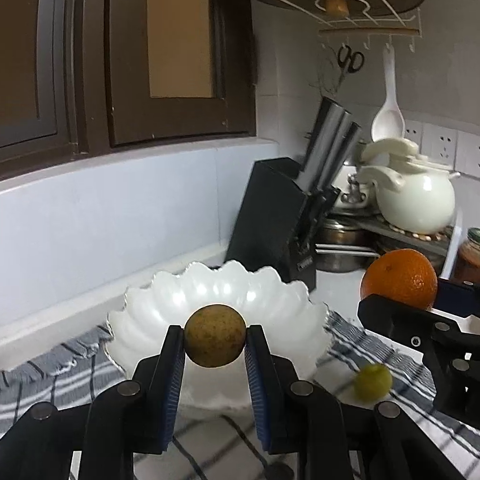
If the goal is to get the green fruit located at column 372, row 382 nearer the photo's vertical midline, should I tap its right or left side?
Answer:
right
Which half, bottom or top, does the green fruit located at column 372, row 382 occupy after the frame is given a three-quarter turn clockwise?
Answer:
top
